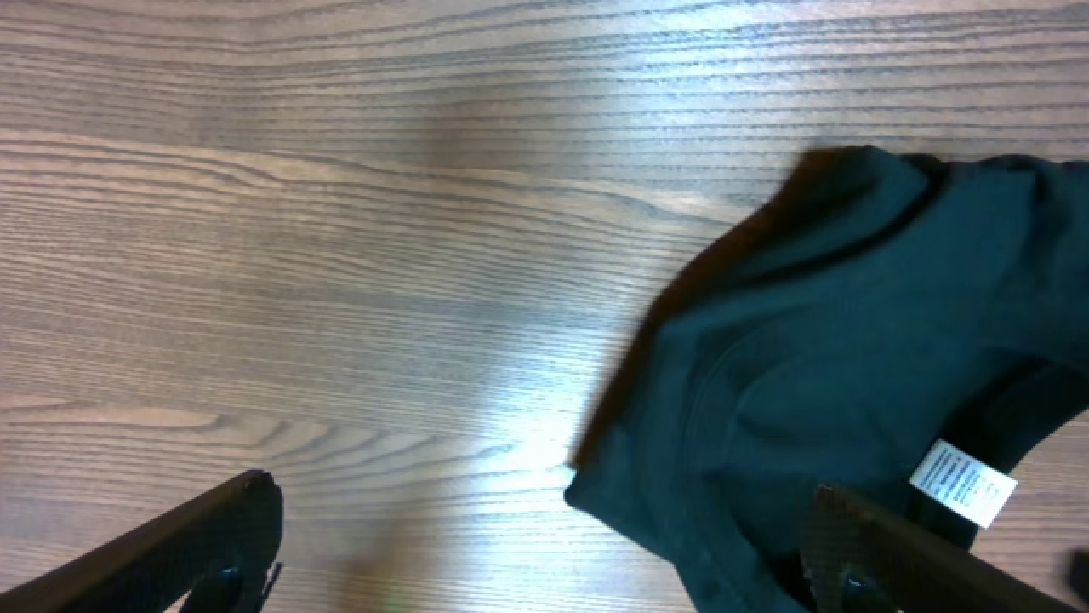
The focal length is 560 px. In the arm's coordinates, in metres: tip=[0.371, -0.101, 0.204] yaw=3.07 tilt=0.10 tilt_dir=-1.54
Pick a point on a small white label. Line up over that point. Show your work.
Small white label: pixel (955, 477)
Where the gripper would land: (549, 232)
Error right in the picture: about 0.223 m
Error up in the picture: about -0.124 m
Picture right, in the arm's axes = (cos(yaw), sin(yaw)) = (cos(3.07), sin(3.07)) = (-0.997, 0.072)
Picture up, in the arm's axes = (-sin(yaw), cos(yaw)) = (-0.072, -0.997)
Move = error right * picture right + error up * picture up = 0.223 * (-0.997, 0.072) + (-0.124) * (-0.072, -0.997) = (-0.213, 0.140) m
Goal = tip + move = (0.371, -0.101) + (-0.213, 0.140) = (0.158, 0.039) m
Distance to move = sqrt((-0.213)^2 + 0.140^2) = 0.255 m
Already lined up (within 0.02 m)? 0.255 >= 0.02, so no
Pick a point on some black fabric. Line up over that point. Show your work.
Black fabric: pixel (887, 338)
Where the gripper would land: (549, 232)
Error right in the picture: about 0.176 m
Error up in the picture: about -0.048 m
Picture right, in the arm's axes = (cos(yaw), sin(yaw)) = (cos(3.07), sin(3.07)) = (-0.997, 0.072)
Picture up, in the arm's axes = (-sin(yaw), cos(yaw)) = (-0.072, -0.997)
Move = error right * picture right + error up * picture up = 0.176 * (-0.997, 0.072) + (-0.048) * (-0.072, -0.997) = (-0.172, 0.061) m
Goal = tip + move = (0.371, -0.101) + (-0.172, 0.061) = (0.199, -0.040) m
Distance to move = sqrt((-0.172)^2 + 0.061^2) = 0.182 m
Already lined up (within 0.02 m)? 0.182 >= 0.02, so no
